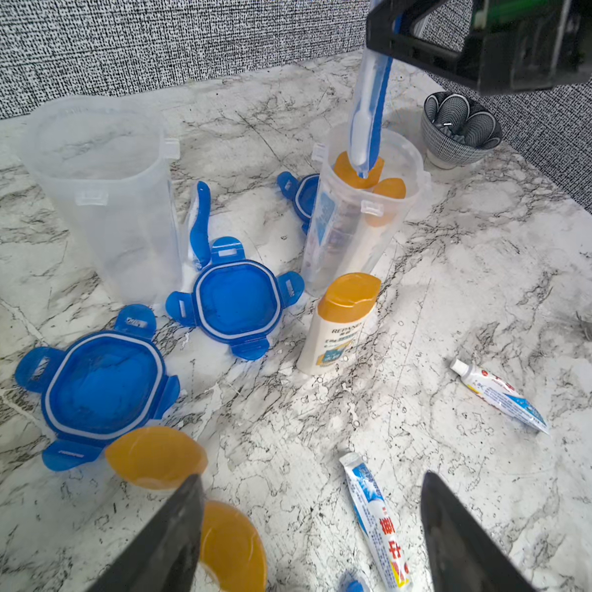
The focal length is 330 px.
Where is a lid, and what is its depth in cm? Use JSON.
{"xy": [349, 299], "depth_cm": 20.3}
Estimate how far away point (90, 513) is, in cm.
22.0
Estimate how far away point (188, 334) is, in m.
0.292
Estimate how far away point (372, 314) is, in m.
0.340
